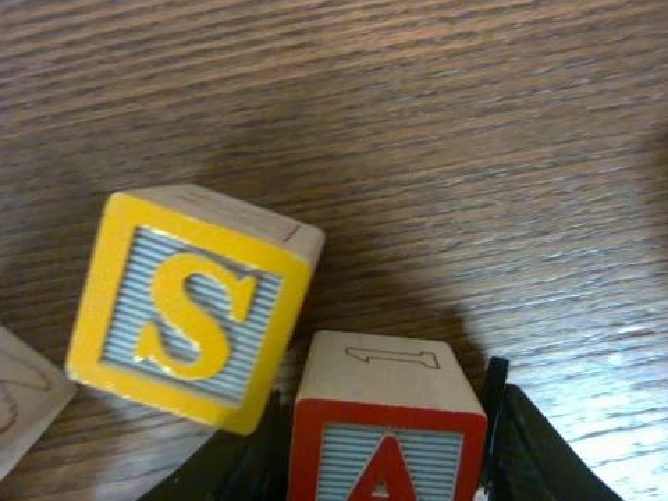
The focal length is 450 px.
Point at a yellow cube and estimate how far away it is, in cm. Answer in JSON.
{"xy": [203, 262], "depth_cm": 6.5}
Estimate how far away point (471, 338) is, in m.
0.101
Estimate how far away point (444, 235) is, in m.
0.097
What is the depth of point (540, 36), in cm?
9.1
